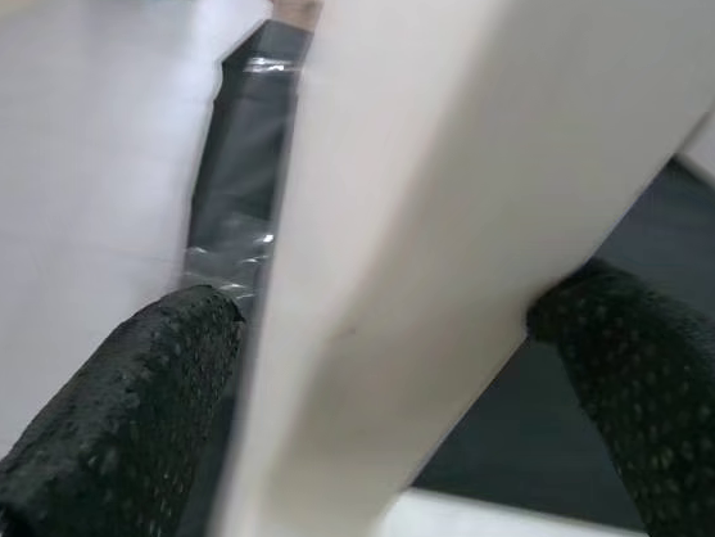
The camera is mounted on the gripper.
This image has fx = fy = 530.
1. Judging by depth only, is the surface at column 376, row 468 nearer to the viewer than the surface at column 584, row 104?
No.
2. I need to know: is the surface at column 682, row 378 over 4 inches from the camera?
No.
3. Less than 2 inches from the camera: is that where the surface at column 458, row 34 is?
No.
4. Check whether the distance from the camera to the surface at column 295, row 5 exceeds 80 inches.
No.
